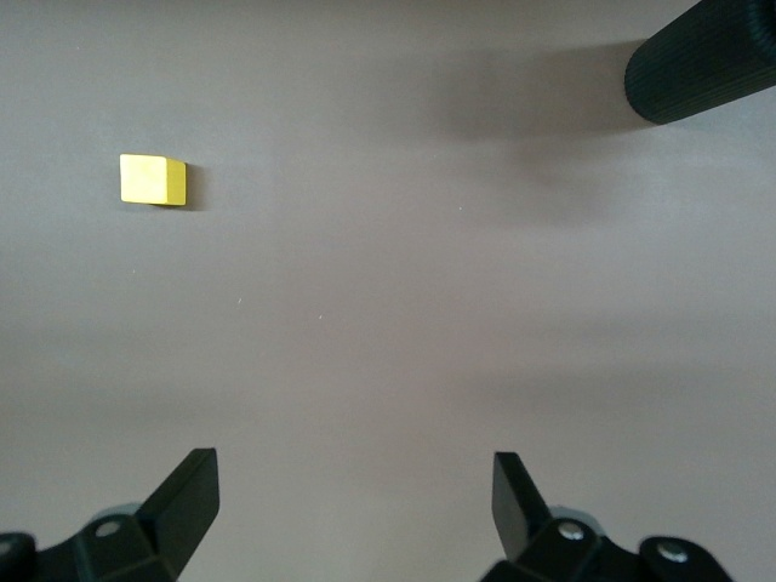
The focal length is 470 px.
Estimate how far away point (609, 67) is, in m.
0.51
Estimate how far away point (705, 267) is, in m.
0.54
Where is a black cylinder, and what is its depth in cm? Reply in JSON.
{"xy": [712, 57], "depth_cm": 36.6}
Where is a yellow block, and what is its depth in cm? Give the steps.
Pixel: (152, 178)
Endpoints: (151, 203), (153, 155)
Size in pixels = sqrt((153 - 151)^2 + (203 - 155)^2) = 48 px
Real size: about 4.9 cm
Distance from the camera = focal length * real size / size in pixels = 470 * 4.9 / 48 = 48.0 cm
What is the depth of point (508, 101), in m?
0.52
